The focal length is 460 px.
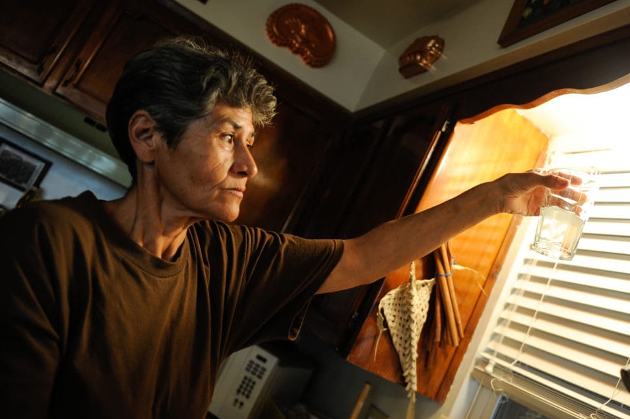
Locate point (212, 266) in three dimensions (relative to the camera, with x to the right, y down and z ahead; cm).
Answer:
(-22, 12, 100)

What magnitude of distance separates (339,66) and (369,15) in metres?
0.31

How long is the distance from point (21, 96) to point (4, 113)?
23cm

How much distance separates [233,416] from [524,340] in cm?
126

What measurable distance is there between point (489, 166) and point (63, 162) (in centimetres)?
225

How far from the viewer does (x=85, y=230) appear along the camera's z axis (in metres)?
0.76

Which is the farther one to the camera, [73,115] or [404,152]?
[73,115]

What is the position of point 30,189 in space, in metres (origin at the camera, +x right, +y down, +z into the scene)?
(-1.56, -0.11, 2.52)

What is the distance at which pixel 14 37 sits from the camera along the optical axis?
2.08 meters

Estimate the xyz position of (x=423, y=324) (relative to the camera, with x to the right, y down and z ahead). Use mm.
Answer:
(362, 384, 1551)

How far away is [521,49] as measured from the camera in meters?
1.41

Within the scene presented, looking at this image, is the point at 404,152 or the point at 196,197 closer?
the point at 196,197

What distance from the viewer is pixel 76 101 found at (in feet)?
7.01

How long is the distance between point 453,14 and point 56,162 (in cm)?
221

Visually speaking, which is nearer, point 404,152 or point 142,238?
point 142,238

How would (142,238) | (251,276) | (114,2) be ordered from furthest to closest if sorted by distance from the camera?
(114,2) > (251,276) > (142,238)

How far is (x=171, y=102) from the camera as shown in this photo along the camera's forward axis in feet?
2.95

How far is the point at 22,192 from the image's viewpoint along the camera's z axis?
2.54 metres

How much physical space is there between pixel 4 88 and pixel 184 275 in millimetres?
1981

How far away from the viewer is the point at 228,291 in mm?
1010

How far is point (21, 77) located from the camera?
209cm

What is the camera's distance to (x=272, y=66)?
2.43 metres

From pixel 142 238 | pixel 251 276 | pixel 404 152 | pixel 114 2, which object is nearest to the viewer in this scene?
pixel 142 238
